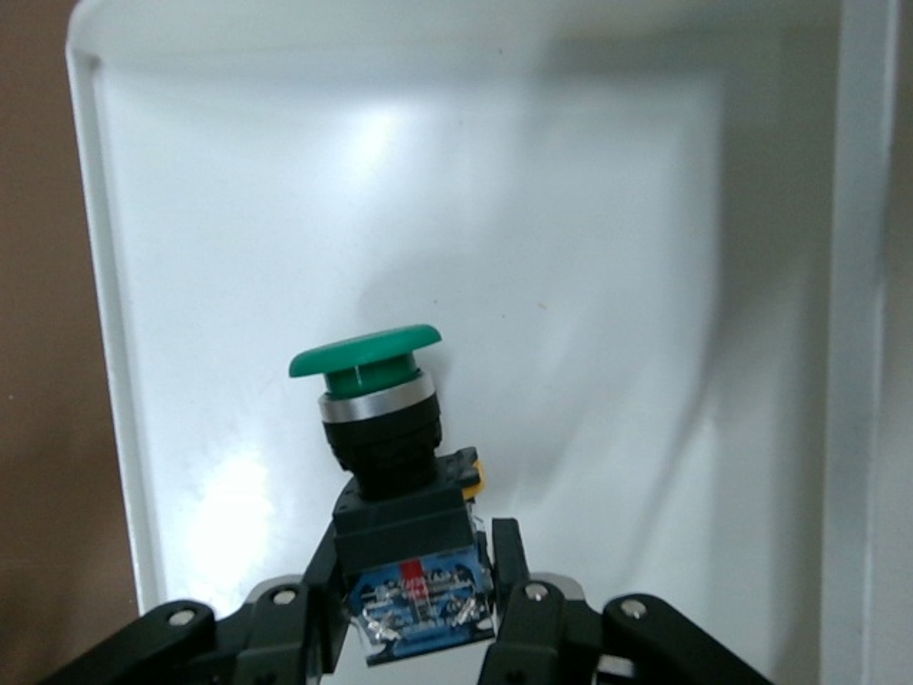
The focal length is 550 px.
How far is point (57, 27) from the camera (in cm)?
16.2
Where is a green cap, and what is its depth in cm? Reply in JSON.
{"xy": [373, 363], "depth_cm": 12.9}
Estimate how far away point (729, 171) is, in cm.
17.4
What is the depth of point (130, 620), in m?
0.184
